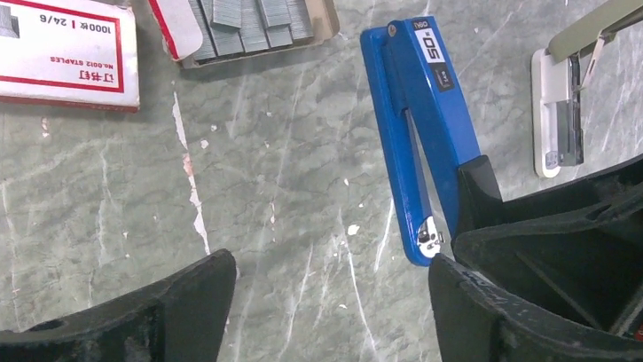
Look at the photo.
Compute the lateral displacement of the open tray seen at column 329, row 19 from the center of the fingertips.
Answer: left 0.4 cm
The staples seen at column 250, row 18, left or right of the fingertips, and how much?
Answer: left 3.9 cm
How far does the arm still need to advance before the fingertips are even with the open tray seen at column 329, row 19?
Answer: roughly 13.1 cm
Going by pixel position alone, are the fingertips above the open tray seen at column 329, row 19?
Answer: no
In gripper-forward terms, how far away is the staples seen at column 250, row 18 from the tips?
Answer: roughly 10.2 cm
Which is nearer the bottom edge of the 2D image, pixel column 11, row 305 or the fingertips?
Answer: pixel column 11, row 305
